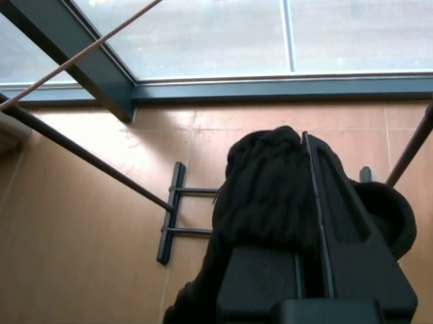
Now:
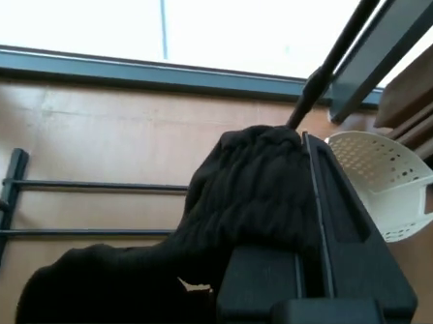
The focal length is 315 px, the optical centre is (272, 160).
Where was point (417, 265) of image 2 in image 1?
out of view
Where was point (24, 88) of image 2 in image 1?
[180, 112]
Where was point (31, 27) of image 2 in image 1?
[184, 61]
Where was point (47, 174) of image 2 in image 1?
[199, 182]
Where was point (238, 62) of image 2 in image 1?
[362, 64]
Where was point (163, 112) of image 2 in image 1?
[290, 122]
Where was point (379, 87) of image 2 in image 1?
out of view
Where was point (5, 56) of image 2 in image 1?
[168, 87]
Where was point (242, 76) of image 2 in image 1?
[367, 78]
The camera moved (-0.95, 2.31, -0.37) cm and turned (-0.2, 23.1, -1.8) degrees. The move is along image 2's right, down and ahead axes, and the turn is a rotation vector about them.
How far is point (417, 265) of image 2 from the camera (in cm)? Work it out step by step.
Same point in image 1: out of view, so can't triangulate
Estimated depth ≈ 131.4 cm
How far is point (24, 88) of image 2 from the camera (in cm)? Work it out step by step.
Same point in image 1: (180, 112)
Lens distortion: small
With the camera's turn undone = (180, 112) rotated by (0.2, -23.1, 1.8) degrees = (16, 93)
Parallax in x = 16 − 24 = -8 px, too small to triangulate
Estimated depth ≈ 116.4 cm
